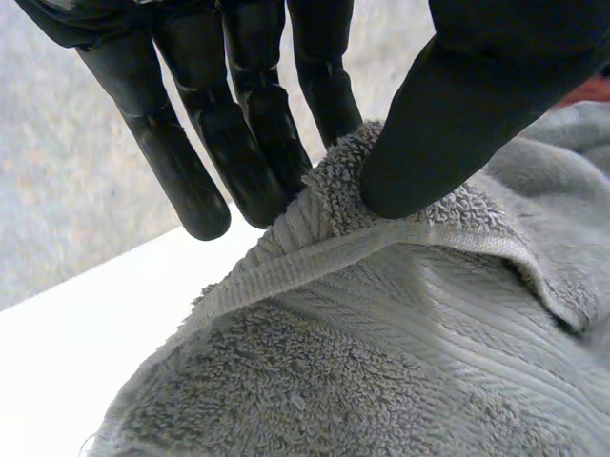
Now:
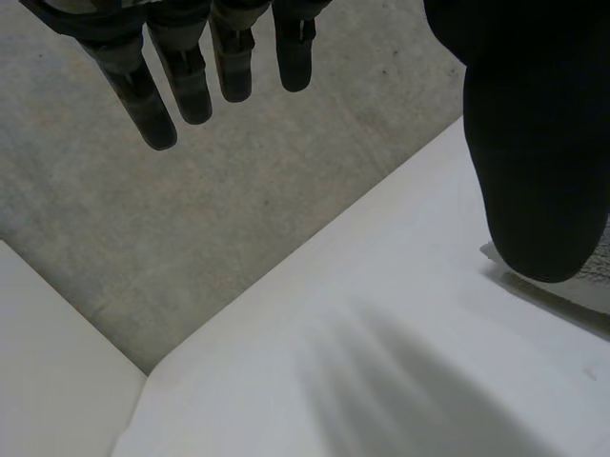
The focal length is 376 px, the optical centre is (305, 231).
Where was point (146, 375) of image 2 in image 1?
out of view
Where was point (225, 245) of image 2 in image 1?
[51, 228]
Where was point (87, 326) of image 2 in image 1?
out of view
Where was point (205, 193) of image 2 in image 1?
[38, 167]
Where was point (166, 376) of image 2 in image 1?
out of view
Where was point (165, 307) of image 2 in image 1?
out of view
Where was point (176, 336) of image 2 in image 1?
out of view
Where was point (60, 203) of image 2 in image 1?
out of view
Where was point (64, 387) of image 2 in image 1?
out of view
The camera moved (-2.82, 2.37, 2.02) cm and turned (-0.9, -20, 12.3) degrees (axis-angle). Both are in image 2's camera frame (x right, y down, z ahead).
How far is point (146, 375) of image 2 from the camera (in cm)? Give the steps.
In image 1: out of view, so can't triangulate
Depth ≈ 66.3 cm
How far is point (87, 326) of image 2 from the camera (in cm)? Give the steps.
In image 1: out of view, so can't triangulate
Depth ≈ 60.7 cm
